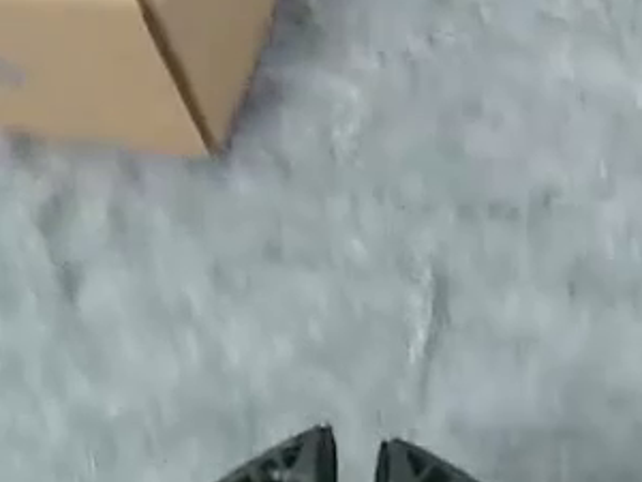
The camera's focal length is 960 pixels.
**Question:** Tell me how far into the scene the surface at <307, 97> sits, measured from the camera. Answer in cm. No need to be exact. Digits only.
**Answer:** 24

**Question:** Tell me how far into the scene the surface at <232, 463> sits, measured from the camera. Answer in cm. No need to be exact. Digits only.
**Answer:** 19

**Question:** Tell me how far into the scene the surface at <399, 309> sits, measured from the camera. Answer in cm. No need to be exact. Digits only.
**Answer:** 21

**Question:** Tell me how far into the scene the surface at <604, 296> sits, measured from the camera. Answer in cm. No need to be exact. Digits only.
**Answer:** 20

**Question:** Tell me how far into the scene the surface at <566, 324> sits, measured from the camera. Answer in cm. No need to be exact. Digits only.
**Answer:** 20

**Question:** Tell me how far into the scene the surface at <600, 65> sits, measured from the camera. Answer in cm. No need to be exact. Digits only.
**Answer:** 23

